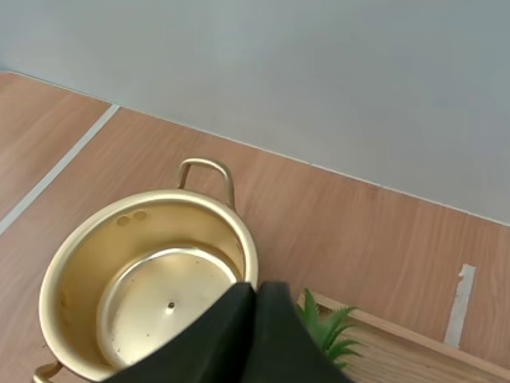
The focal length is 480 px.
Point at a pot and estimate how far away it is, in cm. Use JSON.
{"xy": [154, 257], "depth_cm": 45.2}
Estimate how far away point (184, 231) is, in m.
0.45
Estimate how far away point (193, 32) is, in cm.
44.4
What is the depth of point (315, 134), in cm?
48.9
